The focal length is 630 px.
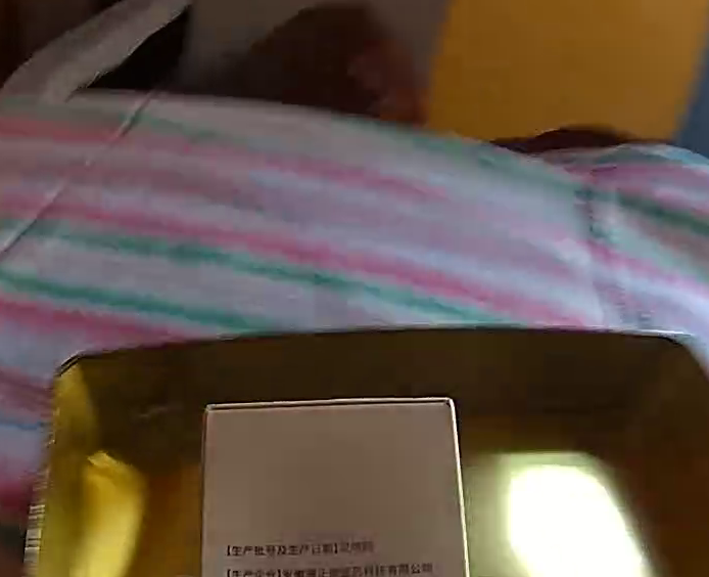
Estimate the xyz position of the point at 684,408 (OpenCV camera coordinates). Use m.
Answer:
(0.159, 0.050, 0.269)

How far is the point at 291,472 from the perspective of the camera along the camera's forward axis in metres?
0.117

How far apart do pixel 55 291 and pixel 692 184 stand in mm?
502

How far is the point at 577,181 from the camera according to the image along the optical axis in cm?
48.5

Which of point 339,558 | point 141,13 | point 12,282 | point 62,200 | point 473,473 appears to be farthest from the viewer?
point 141,13

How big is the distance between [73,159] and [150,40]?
0.615 m

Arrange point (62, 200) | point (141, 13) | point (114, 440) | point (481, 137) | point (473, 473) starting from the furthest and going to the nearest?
point (481, 137) → point (141, 13) → point (62, 200) → point (473, 473) → point (114, 440)

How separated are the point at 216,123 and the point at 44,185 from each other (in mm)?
137

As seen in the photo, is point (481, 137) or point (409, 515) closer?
point (409, 515)

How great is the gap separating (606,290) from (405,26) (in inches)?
25.17

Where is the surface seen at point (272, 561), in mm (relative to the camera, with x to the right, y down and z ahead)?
(-15, 49, 105)

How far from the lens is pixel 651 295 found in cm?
39.9

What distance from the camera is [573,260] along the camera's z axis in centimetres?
40.5

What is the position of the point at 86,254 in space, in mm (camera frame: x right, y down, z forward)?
(-150, -24, 333)

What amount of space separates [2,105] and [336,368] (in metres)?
0.417

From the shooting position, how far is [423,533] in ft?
0.357

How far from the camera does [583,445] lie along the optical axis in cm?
28.1

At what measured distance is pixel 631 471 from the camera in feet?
0.900

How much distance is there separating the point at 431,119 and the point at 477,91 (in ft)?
0.274

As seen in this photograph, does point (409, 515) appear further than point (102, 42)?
No

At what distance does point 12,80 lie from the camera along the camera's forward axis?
566 mm

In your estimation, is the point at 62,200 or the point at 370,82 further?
the point at 370,82

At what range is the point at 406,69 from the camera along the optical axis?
0.866 m
